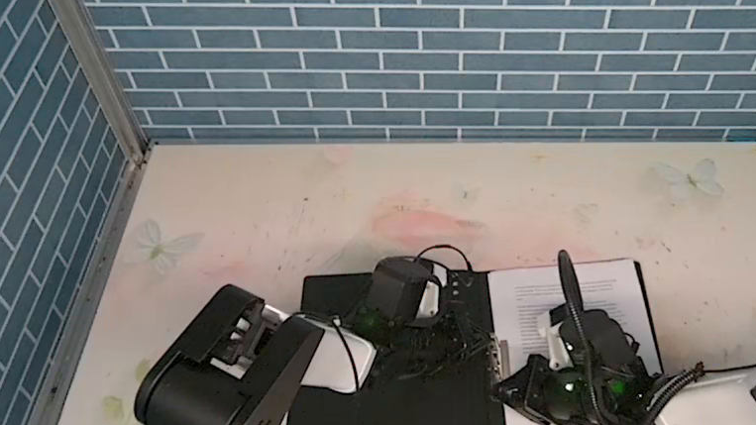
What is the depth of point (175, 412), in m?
0.53
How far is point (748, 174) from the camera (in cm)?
122.5
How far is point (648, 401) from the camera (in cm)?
71.3
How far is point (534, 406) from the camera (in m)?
0.85
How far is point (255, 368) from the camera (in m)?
0.55
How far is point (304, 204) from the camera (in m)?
1.16
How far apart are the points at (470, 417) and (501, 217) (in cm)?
33.6
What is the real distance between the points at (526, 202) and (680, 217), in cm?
24.4
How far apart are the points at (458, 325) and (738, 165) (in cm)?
61.9
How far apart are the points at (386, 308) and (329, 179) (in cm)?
44.2
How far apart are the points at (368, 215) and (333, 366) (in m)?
0.47
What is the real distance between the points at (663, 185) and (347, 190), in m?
0.52
